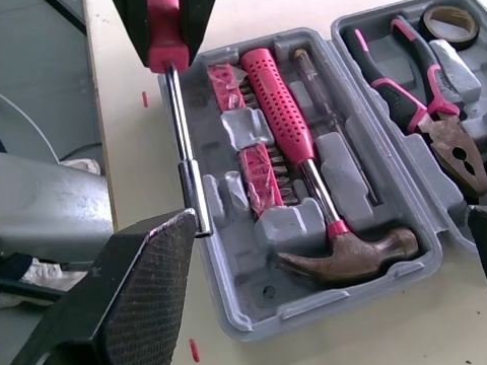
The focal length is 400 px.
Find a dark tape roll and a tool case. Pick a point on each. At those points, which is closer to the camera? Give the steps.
Dark tape roll: at (446, 14), depth ≈ 30.7 cm
Tool case: at (262, 300), depth ≈ 20.6 cm
Depths: 20.6 < 30.7
Closer: tool case
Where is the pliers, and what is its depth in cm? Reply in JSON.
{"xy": [454, 148], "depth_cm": 24.0}
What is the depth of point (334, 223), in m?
0.218
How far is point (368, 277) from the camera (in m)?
0.206
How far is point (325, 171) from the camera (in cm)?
23.8
